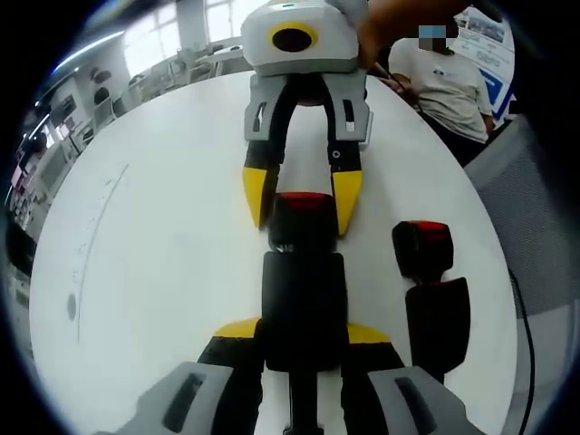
nearer the camera, point (390, 137) or point (175, 219) = point (175, 219)
nearer the camera, point (459, 271) or point (155, 157) = point (459, 271)
distance from camera to point (338, 103) (metres) = 0.115
distance from point (175, 219) to point (459, 271) (metres) = 0.294
